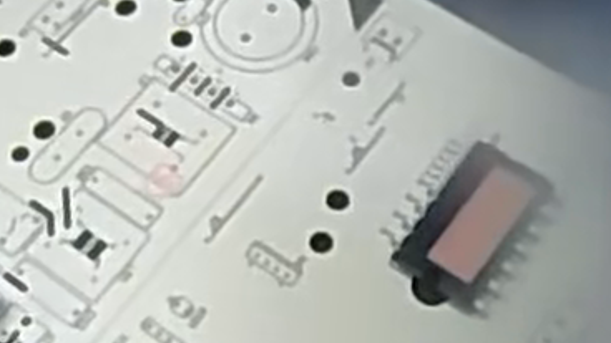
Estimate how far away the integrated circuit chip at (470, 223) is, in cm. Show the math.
Endpoints: (517, 161), (416, 299)
Physical span ≈ 3.4 cm
Span in pixels = √((517 − 416)² + (299 − 161)²) = 171 px
Focal length ≈ 1320 px
Distance from the camera = focal length × physical span / span in pixels = 1320 × 3.4 / 171 = 26.2 cm
